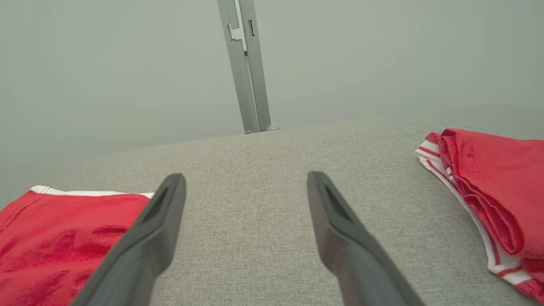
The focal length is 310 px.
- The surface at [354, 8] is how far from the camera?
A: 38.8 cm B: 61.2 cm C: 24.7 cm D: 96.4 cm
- B
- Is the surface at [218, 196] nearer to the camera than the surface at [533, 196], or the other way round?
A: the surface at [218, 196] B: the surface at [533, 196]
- B
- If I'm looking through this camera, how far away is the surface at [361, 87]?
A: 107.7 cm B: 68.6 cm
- B
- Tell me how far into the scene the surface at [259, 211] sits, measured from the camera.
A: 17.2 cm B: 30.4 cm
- B
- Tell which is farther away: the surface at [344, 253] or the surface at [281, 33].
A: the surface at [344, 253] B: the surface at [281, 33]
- B
